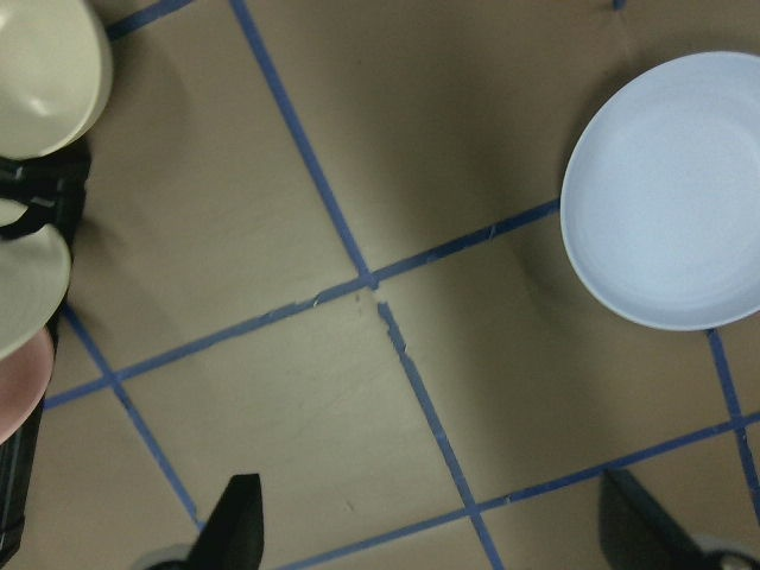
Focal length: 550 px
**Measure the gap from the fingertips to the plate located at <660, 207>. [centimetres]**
38.1 cm

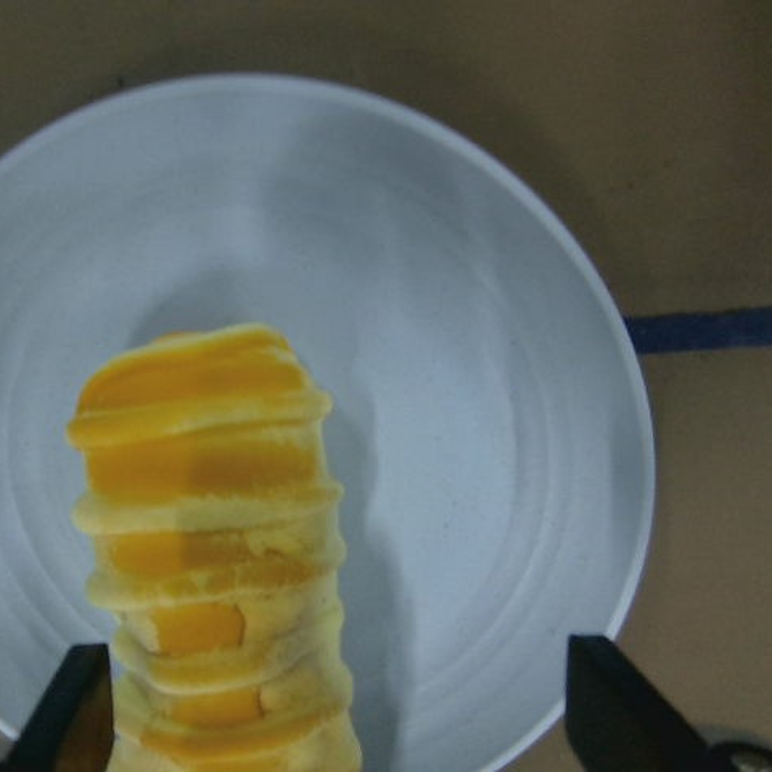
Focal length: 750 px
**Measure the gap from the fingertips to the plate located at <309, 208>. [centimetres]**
10.8 cm

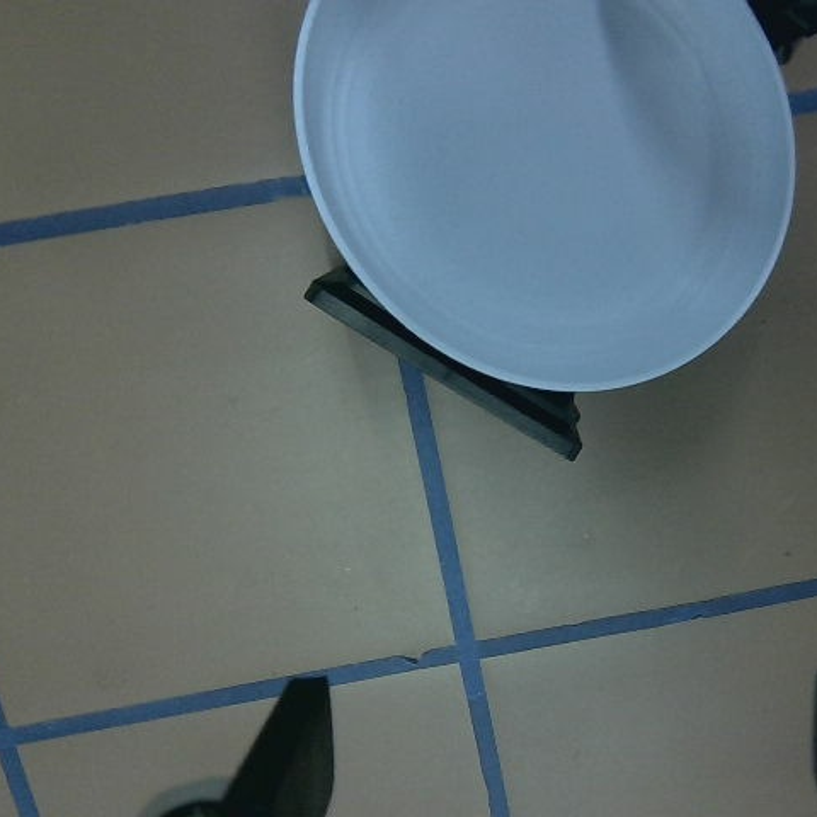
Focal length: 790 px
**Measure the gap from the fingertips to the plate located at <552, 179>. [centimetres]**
23.3 cm

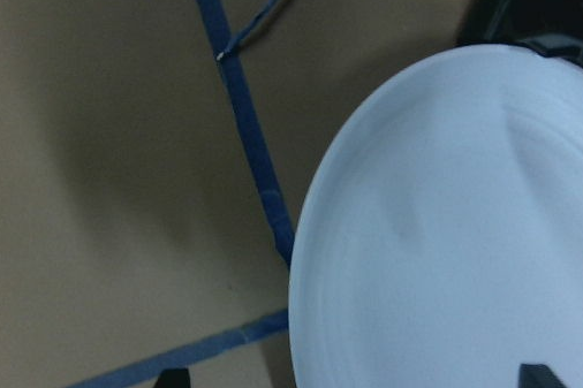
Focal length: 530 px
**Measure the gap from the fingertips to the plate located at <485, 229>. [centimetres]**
11.1 cm

